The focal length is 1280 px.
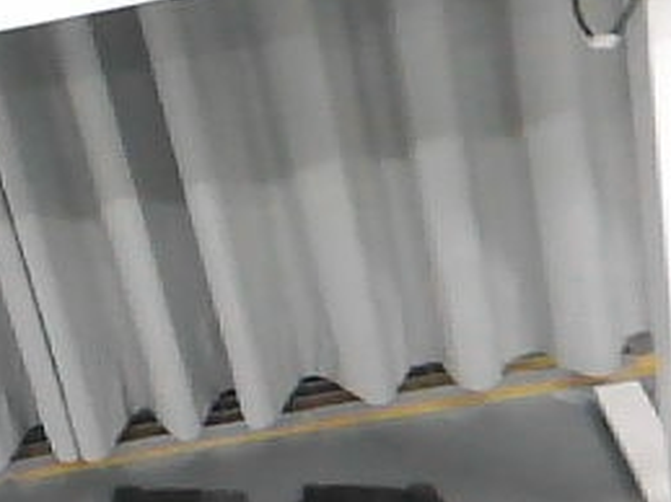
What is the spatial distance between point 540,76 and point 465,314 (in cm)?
35.0

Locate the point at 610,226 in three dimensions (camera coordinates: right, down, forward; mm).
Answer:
(368, -33, 1741)

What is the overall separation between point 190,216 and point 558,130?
49.1 centimetres

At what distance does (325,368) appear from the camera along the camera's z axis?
184.9cm

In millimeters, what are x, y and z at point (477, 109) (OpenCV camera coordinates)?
(184, -183, 1668)

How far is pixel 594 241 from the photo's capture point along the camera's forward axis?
1.722 meters

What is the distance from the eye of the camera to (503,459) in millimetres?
1708

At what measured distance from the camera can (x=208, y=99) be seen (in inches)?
63.75

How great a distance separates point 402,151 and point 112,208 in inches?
15.39

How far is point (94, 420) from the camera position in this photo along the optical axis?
1.780 m

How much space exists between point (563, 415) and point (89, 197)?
711 millimetres

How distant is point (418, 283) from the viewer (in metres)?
1.790

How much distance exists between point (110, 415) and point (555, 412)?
2.048 ft

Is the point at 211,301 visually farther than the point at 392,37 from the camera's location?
Yes

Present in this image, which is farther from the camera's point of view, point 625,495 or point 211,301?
point 211,301

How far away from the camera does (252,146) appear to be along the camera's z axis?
1.689 m

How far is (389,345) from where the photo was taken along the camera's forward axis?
70.97 inches

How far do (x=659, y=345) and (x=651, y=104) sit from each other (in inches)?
11.21

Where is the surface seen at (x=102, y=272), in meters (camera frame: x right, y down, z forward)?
(-0.321, 0.031, 1.738)

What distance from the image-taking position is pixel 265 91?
1653 mm
